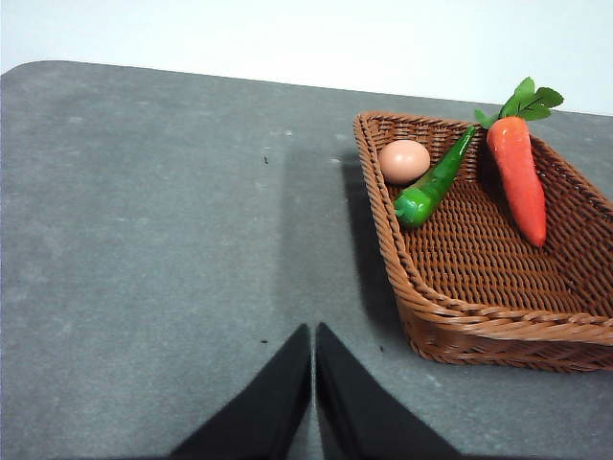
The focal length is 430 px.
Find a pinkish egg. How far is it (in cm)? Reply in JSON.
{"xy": [404, 161], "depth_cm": 42.1}
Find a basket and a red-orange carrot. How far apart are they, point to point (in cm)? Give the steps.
Basket: at (479, 316), depth: about 21.6 cm
Red-orange carrot: at (517, 177), depth: about 40.3 cm
Gap across the image: about 14.0 cm
Depth gap = 40.3 - 21.6 = 18.7 cm
Straight-line distance = sqrt(gap across the image^2 + depth gap^2) = sqrt(14.0^2 + 18.7^2) = 23.4 cm
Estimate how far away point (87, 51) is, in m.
0.67
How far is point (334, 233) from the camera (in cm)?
37.8
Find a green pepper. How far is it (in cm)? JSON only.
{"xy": [433, 182], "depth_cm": 39.2}
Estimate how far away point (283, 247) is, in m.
0.35
